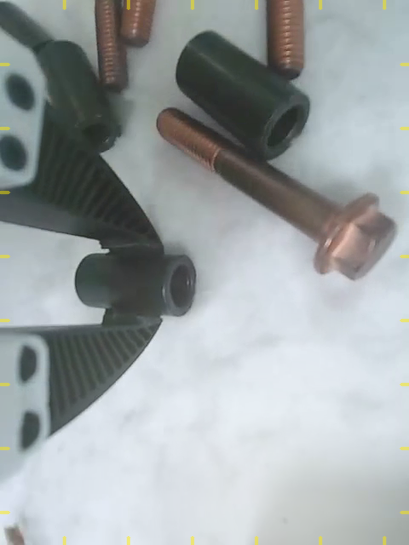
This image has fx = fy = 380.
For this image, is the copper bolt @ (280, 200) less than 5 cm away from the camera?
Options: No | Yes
No
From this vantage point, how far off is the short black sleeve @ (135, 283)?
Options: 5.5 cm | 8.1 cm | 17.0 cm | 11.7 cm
11.7 cm
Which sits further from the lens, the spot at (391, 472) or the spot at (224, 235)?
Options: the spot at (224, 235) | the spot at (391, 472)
the spot at (224, 235)
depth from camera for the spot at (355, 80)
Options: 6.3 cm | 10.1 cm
10.1 cm
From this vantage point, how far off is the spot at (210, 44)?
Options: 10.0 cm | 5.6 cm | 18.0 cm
10.0 cm
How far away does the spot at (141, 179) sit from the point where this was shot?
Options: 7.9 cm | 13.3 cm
13.3 cm
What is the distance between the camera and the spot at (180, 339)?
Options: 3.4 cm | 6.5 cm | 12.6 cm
12.6 cm
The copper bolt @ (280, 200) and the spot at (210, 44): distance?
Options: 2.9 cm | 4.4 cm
4.4 cm
